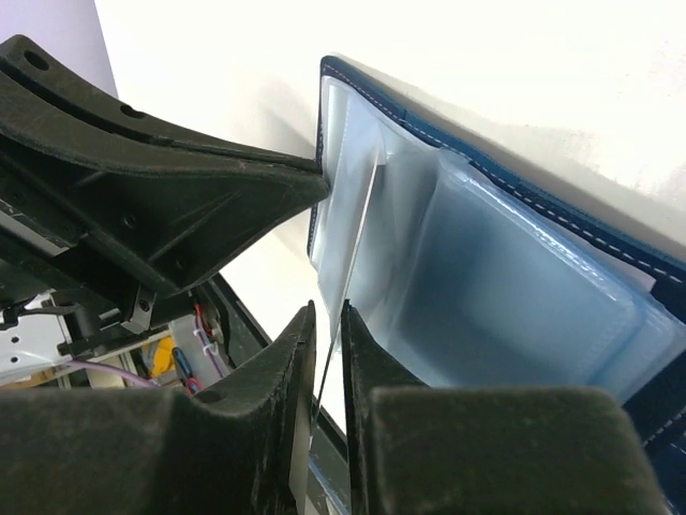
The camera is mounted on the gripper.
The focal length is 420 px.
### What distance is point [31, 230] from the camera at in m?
around 0.142m

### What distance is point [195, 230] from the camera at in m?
around 0.181m

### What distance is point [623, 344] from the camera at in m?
around 0.090m

